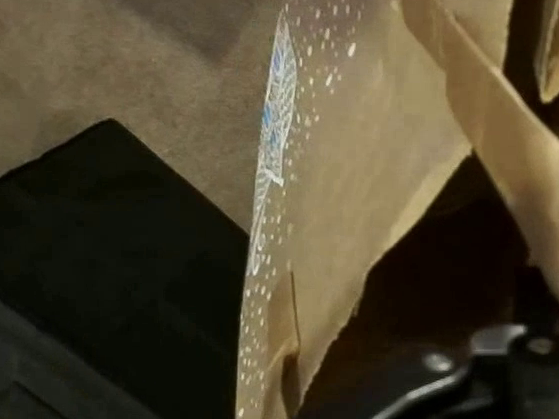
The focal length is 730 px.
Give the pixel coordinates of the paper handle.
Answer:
(531,165)

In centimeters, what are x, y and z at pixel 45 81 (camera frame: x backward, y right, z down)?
(-168.2, -47.6, -26.5)

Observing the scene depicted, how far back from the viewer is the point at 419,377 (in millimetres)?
119

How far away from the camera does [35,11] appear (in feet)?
5.38

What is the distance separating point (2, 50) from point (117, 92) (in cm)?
23.8

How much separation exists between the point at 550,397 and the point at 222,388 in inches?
44.34

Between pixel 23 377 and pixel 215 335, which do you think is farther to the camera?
pixel 215 335

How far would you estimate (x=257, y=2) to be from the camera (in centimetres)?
155.8

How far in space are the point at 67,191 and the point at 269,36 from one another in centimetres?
52.9

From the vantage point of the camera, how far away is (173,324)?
48.84 inches

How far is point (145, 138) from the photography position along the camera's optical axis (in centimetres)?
168.6

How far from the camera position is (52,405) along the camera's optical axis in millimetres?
1090

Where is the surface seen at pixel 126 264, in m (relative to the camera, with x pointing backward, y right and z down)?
(-1.281, -0.246, 0.093)

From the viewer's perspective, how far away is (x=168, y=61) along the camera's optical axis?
63.99 inches

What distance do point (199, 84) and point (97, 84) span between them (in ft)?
0.70

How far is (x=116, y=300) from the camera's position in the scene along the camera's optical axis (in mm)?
1189
